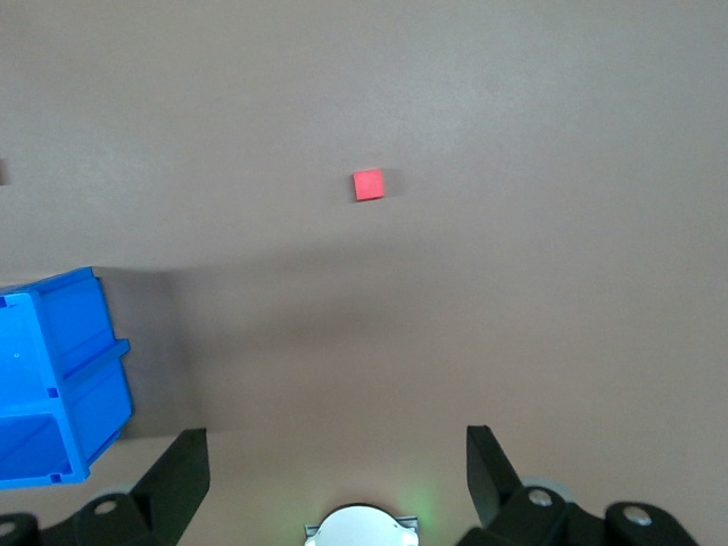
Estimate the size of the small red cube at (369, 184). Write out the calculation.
Physical size ≈ 3.5 cm
Edge pixels: (355, 186), (382, 183)
Apparent size = √((382 − 355)² + (186 − 183)²) = 27 px
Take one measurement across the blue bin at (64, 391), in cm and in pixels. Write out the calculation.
Physical size ≈ 26.0 cm
Edge pixels: (65, 274), (65, 482)
Apparent size = 482 − 274 = 208 px
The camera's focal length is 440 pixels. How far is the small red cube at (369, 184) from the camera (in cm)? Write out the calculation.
Distance = focal length × physical size / apparent size = 440 × 3.5 / 27 = 57.0 cm
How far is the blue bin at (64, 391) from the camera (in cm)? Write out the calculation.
Distance = focal length × physical size / apparent size = 440 × 26.0 / 208 = 55.0 cm
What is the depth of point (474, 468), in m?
0.141
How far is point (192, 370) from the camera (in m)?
0.665
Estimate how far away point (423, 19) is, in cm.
54.2
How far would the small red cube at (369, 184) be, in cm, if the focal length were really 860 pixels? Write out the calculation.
Distance = focal length × physical size / apparent size = 860 × 3.5 / 27 = 111.5 cm
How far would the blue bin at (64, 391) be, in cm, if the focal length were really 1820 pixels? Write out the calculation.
Distance = focal length × physical size / apparent size = 1820 × 26.0 / 208 = 227.5 cm
